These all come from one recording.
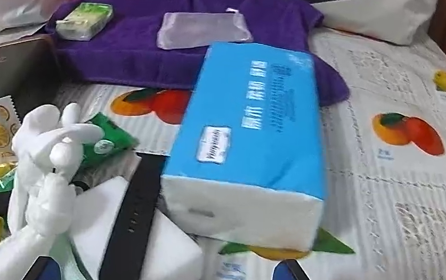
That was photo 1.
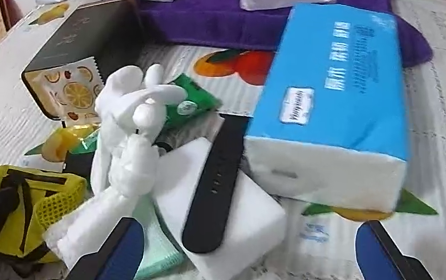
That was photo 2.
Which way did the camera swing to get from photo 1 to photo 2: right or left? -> left
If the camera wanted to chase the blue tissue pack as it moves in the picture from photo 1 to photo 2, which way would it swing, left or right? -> right
